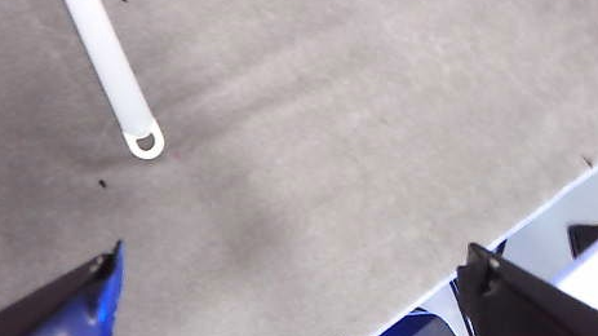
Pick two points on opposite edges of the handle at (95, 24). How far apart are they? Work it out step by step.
Actual size: about 1.8 cm
Opposite edges: (79, 32), (107, 19)
Size in the image = sqrt((107 - 79)^2 + (32 - 19)^2) = 31 px
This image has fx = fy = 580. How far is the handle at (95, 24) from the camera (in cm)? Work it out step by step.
Depth = focal length * actual size / size in the image = 580 * 1.8 / 31 = 33.7 cm
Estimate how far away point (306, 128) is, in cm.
36.7
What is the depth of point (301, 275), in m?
0.331
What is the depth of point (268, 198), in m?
0.343
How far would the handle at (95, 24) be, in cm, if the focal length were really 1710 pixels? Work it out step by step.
Depth = focal length * actual size / size in the image = 1710 * 1.8 / 31 = 99.3 cm
